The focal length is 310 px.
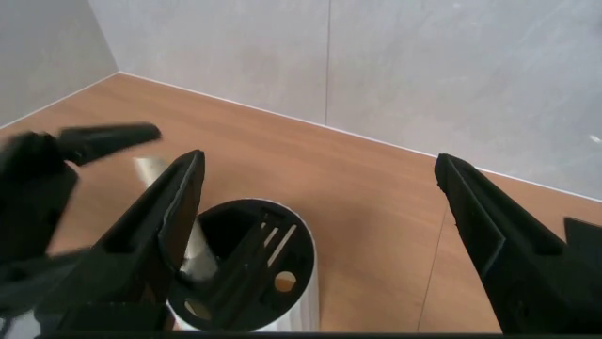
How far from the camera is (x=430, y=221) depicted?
22.71 inches

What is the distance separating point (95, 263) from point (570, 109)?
26.20 inches

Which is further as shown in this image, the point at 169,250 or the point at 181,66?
the point at 181,66

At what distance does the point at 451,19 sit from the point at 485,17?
0.049 m

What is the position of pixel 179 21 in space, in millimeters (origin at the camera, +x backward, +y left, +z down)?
(-816, 321, -392)

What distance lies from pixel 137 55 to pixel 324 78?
655 mm

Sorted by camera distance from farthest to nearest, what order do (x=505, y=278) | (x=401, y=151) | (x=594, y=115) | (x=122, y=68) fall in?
(x=122, y=68)
(x=401, y=151)
(x=594, y=115)
(x=505, y=278)

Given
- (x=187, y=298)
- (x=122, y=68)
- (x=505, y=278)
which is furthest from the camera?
(x=122, y=68)

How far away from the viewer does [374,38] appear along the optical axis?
58.8 cm

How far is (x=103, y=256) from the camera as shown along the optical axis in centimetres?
7.5

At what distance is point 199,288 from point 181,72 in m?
0.817

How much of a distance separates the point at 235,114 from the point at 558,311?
86.2 centimetres

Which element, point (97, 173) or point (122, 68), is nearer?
point (97, 173)

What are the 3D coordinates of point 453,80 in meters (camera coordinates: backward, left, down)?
(-0.563, -0.284, -0.161)

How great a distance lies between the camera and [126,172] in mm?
725

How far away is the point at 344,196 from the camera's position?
636 millimetres

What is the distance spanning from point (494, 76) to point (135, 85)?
102.2cm

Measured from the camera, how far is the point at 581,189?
569 mm

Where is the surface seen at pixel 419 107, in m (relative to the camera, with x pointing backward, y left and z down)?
(-0.627, -0.244, -0.124)

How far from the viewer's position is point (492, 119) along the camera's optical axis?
57.0 cm

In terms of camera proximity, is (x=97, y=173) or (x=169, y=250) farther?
(x=97, y=173)

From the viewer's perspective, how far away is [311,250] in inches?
12.02

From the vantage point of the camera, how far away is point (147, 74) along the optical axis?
1.017m
